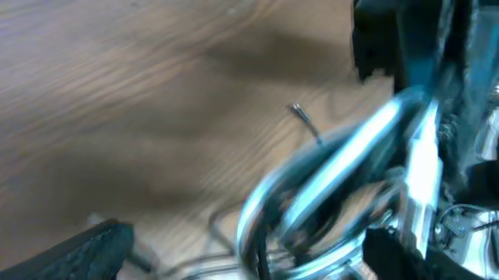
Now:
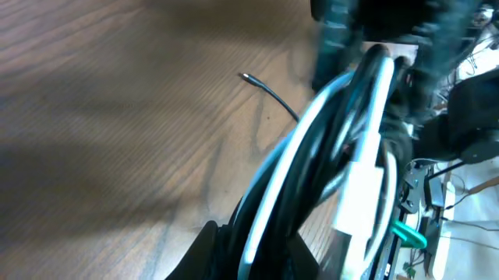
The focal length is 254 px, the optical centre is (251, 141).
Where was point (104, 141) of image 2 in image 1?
[166, 164]
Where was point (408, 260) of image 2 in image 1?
out of view
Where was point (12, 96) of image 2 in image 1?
[105, 123]
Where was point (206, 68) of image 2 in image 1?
[254, 105]
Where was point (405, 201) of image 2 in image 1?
[450, 248]
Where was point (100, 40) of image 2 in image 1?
[171, 81]
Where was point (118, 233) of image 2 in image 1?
[168, 243]
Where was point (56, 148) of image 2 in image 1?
[130, 166]
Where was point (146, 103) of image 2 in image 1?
[202, 133]
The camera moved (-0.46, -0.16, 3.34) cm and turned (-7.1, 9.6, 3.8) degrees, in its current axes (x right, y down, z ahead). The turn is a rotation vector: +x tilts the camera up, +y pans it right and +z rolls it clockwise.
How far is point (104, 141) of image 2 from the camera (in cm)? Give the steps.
In image 1: (166, 164)
Lens distortion: small
Without the rotation = (166, 164) rotated by (7.1, -9.6, -3.8) degrees = (117, 140)
Disparity in x = 117 - 104 = 13 px
Pixels from centre = 117 - 251 = -134 px
Depth = (focal length * move right - pixels from centre * move ahead) / disparity = (254 * (-0.46) - (-134) * 3.34) / 13 = (-116.84 - (-447.56)) / 13 = 330.72 / 13 = 25.4 cm
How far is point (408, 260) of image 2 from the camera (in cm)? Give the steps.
In image 1: out of view, so can't triangulate
Estimated depth: about 33.4 cm
